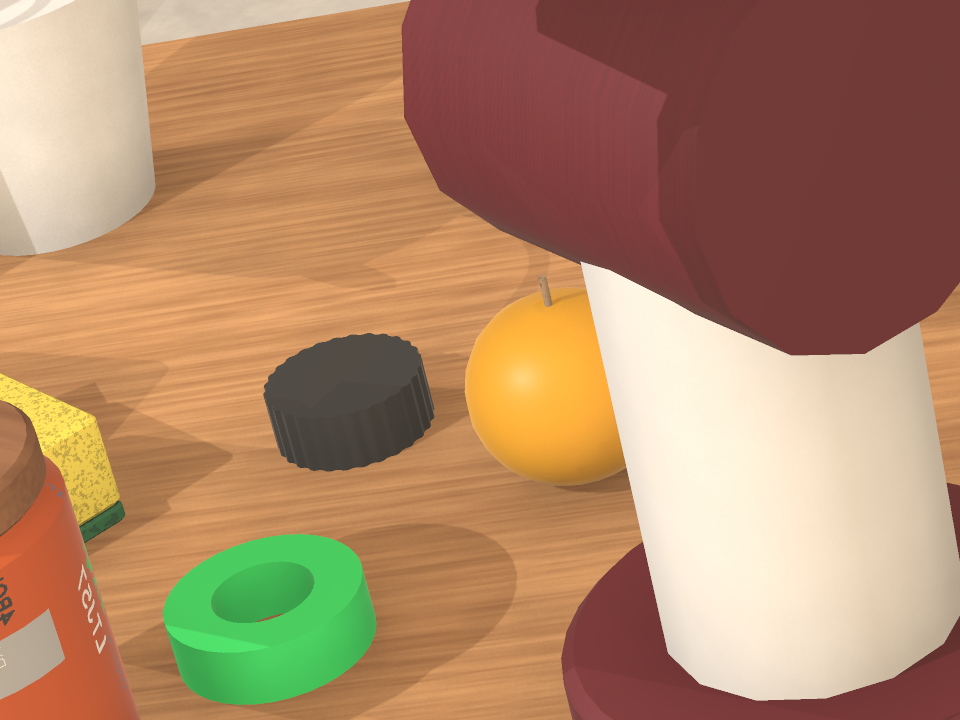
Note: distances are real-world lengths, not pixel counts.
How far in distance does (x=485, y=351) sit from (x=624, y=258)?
23.8 cm

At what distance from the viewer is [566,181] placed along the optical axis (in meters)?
0.81

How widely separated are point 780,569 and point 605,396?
0.583 feet

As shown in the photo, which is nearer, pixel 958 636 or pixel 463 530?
pixel 958 636

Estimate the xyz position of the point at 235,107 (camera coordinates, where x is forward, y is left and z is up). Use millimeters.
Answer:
(1376, 99, 103)

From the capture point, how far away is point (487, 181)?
84.7 centimetres

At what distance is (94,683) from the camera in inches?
37.24

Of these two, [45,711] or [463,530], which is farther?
[463,530]

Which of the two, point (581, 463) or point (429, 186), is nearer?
point (581, 463)

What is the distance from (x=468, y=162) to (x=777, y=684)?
0.16 meters

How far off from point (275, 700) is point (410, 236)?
0.29 meters

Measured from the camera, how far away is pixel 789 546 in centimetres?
86.0

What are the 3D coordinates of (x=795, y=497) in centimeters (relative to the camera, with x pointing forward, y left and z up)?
(85.3, -8.0, -3.5)

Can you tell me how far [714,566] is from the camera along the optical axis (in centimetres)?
87.1

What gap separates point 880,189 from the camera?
0.81 m

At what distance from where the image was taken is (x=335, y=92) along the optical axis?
136.7 cm

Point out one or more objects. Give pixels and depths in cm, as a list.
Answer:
- cap (349,402): 110.2 cm

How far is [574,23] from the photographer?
2.637 ft
